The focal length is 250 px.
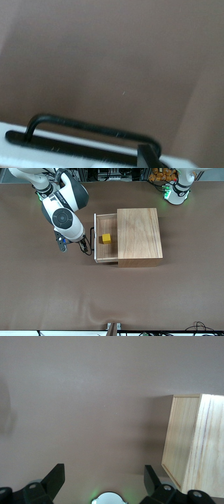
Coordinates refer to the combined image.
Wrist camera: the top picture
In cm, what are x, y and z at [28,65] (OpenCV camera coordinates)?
(-13.5, -3.0, 39.1)

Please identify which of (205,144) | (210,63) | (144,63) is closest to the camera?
(144,63)

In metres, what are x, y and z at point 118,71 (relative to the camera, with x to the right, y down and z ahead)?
(0.010, -0.024, 0.444)

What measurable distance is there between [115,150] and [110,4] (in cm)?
23.2

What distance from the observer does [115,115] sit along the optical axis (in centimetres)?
46.6

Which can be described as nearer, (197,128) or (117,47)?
(117,47)

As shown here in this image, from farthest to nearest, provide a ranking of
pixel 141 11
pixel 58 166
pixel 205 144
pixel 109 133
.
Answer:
pixel 205 144 → pixel 141 11 → pixel 109 133 → pixel 58 166

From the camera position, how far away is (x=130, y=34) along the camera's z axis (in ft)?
1.418

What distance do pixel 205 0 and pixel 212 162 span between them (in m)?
0.329

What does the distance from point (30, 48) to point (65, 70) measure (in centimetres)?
6.7

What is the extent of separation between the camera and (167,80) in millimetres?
477

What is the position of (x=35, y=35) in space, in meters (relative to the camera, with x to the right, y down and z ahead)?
(-0.121, -0.076, 0.382)

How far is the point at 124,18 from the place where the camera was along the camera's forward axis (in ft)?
1.381

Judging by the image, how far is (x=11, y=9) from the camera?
359 millimetres

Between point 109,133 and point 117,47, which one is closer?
point 109,133

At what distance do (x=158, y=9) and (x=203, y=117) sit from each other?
23.2 cm

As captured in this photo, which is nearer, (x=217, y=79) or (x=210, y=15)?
(x=210, y=15)

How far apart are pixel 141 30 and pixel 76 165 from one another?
0.860 ft

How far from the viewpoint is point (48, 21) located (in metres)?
0.382

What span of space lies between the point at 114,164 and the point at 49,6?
0.812 ft

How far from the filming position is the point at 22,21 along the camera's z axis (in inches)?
14.57

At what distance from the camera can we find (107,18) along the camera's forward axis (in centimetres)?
41.2

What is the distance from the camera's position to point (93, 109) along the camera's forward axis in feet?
1.475
